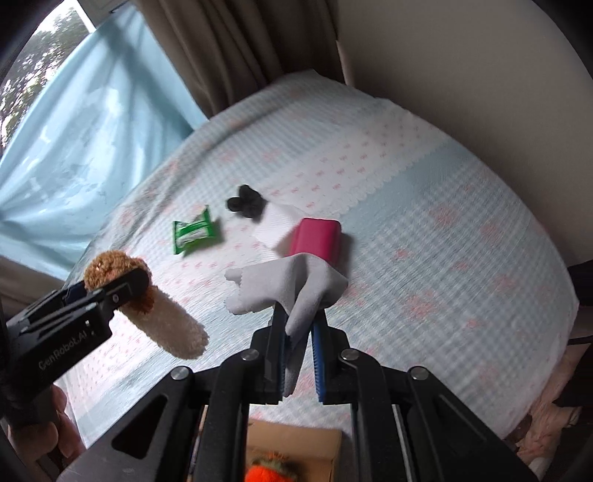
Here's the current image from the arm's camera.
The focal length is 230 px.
Input: the depth at the grey cloth at (285, 281)?
a. 18.3cm b. 12.3cm c. 8.3cm d. 5.6cm
Output: b
Input: Can you measure pixel (180, 182) to the grey cloth at (285, 281)?
a. 109.4cm b. 156.9cm c. 53.1cm d. 76.2cm
Output: c
Input: Compared with pixel (435, 200), is pixel (329, 114) farther from the camera?
a. No b. Yes
Output: b
Input: Need depth of pixel (464, 225) from the camera.
a. 31.2cm b. 54.9cm
Output: a
